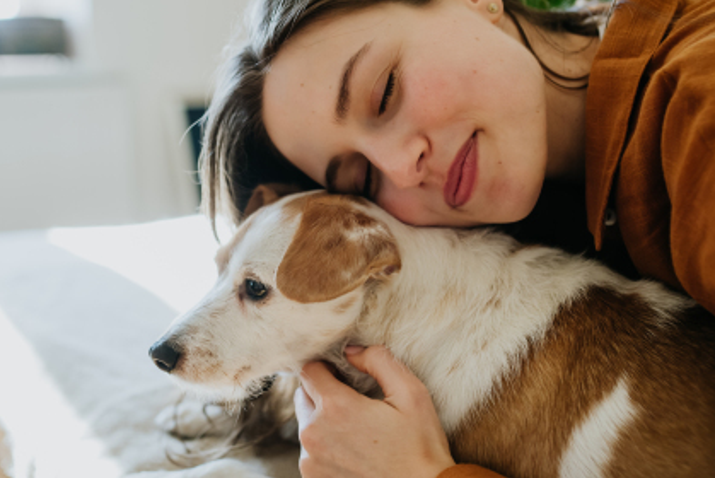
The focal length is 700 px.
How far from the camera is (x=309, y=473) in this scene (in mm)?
908

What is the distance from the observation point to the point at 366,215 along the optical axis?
1.03 meters

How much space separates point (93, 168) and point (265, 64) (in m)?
3.05

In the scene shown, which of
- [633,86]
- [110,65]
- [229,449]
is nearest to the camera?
[633,86]

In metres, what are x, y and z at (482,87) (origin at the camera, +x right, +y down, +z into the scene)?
(0.17, -0.21, 0.99)

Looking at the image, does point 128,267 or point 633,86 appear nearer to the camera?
point 633,86

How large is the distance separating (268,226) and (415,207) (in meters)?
0.22

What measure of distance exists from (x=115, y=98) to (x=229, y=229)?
2.84m

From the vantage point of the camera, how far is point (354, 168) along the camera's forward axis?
3.58 ft

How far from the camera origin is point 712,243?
72 centimetres

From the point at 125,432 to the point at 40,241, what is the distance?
3.62 feet

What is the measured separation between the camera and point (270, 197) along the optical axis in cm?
121

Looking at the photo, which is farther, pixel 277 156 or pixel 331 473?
pixel 277 156

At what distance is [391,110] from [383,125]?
0.03m

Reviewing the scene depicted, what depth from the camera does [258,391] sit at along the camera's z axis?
1.12 m

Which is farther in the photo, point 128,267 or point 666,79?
point 128,267

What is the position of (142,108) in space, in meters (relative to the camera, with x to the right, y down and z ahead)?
(-1.27, -0.77, 4.07)

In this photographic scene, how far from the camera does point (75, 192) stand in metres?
3.81

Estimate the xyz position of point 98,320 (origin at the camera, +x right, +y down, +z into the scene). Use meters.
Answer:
(-0.54, 0.17, 1.44)

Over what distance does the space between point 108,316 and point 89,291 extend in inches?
6.4

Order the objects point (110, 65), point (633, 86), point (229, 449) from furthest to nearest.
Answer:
1. point (110, 65)
2. point (229, 449)
3. point (633, 86)

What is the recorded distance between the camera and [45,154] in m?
3.67

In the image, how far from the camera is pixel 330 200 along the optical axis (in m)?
1.05
